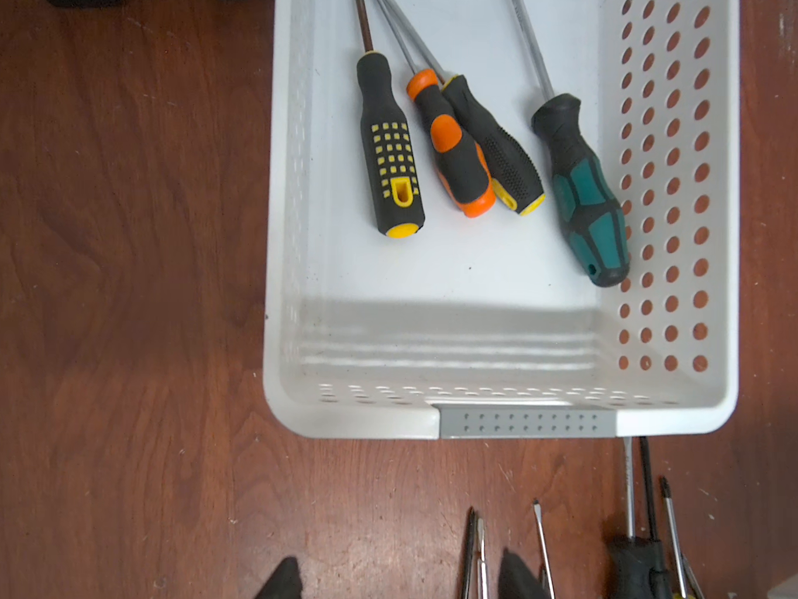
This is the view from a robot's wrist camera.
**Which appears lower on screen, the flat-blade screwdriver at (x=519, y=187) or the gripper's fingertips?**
the gripper's fingertips

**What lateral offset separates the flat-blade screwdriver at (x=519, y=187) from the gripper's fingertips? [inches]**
2.7 inches to the right

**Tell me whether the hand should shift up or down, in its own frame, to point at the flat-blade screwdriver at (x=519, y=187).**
up

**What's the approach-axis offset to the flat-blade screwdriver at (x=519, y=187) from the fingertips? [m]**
~0.178 meters

